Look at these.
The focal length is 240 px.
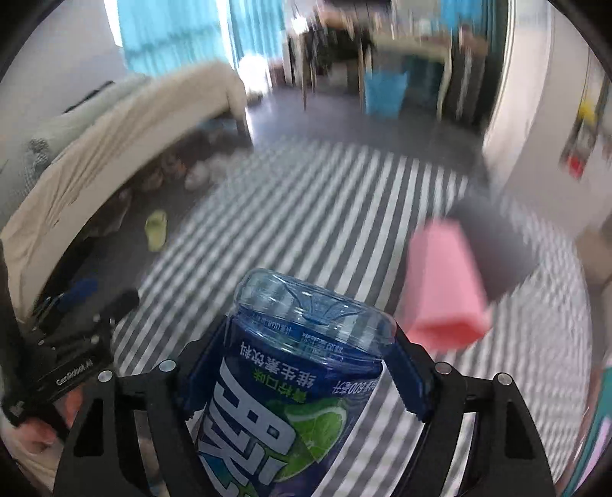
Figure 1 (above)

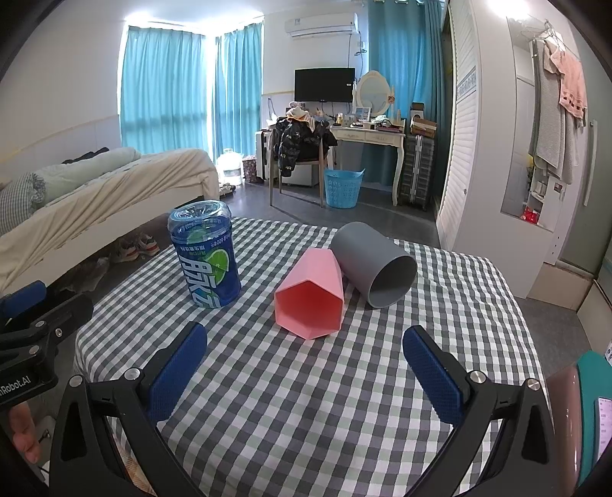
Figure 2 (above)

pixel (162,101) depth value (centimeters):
223.7
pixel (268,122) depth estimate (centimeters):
266.1
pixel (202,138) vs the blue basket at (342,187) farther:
pixel (202,138)
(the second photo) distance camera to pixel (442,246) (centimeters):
138.7
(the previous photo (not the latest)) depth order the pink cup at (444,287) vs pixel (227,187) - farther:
pixel (227,187)
